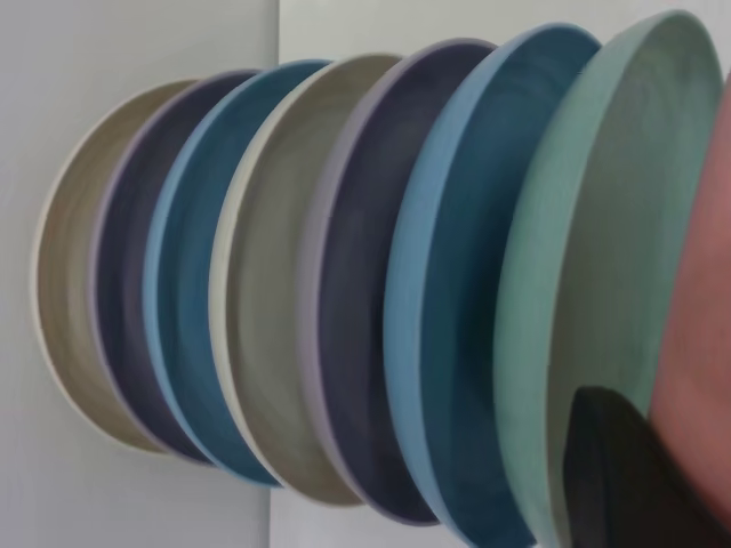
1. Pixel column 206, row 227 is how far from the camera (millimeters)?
293 millimeters
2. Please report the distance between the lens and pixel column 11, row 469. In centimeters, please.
40.5 centimeters
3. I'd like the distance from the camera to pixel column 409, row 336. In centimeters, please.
21.6 centimeters
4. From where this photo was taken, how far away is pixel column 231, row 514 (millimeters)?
523 millimeters
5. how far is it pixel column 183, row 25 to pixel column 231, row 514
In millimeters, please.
346 millimeters
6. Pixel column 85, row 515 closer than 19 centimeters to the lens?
No
